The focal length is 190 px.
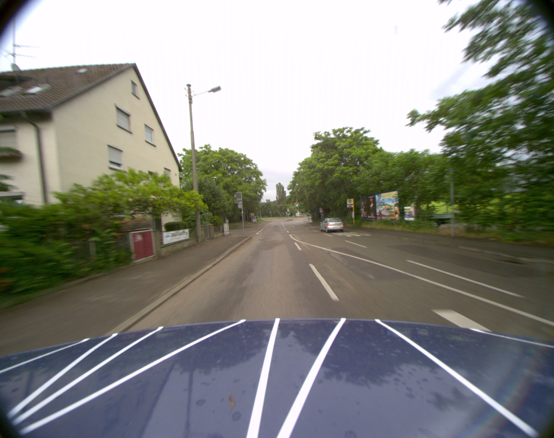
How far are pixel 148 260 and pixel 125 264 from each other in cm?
107

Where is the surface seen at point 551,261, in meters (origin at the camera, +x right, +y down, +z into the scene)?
(8.24, 1.20, 5.86)

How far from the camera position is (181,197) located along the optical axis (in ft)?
37.9

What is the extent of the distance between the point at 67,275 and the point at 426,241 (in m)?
14.7

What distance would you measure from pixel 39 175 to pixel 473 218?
19394mm

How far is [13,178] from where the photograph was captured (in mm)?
8033

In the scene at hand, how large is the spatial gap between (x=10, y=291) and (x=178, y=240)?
641 centimetres

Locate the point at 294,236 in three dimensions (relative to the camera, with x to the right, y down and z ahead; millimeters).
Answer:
(1551, 1391, 18260)

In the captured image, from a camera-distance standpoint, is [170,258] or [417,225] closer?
[170,258]

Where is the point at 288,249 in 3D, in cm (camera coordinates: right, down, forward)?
(58, 156, 1072)

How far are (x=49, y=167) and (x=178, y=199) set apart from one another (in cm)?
504

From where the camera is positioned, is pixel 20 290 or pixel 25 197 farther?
pixel 25 197

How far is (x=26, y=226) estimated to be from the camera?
426 cm

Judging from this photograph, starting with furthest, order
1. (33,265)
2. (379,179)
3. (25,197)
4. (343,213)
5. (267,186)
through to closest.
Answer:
1. (267,186)
2. (343,213)
3. (379,179)
4. (25,197)
5. (33,265)

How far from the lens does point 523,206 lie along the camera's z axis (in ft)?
27.6

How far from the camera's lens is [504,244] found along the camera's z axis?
7.74 metres

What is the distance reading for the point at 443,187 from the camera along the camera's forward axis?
41.2ft

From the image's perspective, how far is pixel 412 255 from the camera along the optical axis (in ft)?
26.9

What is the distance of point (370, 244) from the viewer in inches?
469

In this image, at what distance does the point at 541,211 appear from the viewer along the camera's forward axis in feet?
23.0

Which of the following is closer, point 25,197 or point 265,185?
point 25,197

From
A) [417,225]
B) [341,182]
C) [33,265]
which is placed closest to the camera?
[33,265]

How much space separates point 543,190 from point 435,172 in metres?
3.90
